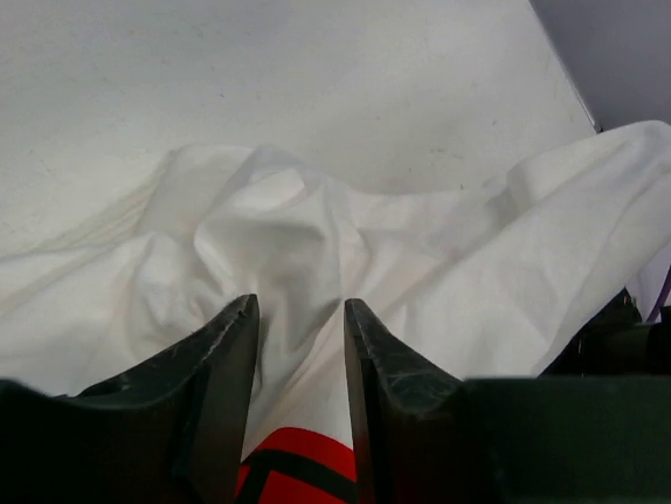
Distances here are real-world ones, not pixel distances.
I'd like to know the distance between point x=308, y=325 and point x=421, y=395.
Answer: Roughly 99 mm.
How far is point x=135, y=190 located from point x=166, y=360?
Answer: About 167 mm, straight-line.
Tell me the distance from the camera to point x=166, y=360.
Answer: Around 90 mm.
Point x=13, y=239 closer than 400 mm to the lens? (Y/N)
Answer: Y
